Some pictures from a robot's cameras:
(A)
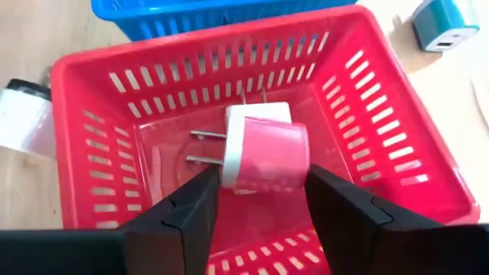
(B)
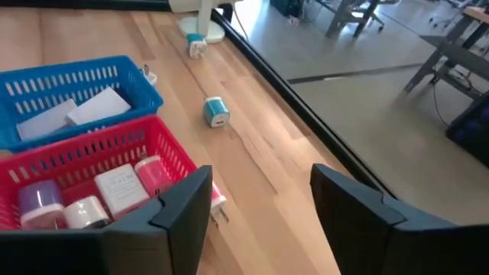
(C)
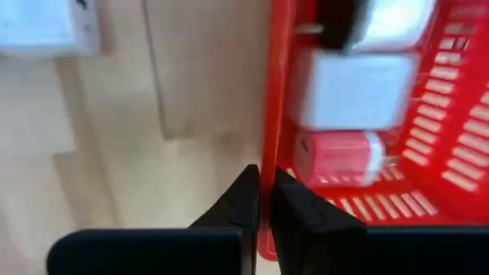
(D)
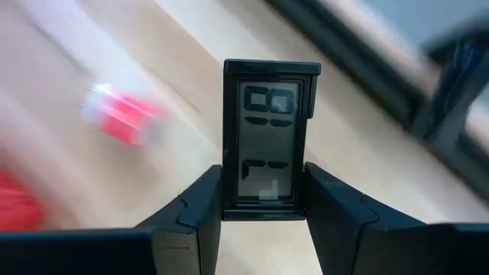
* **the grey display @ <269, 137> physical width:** 31 millimeters
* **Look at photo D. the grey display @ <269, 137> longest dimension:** 61 millimeters
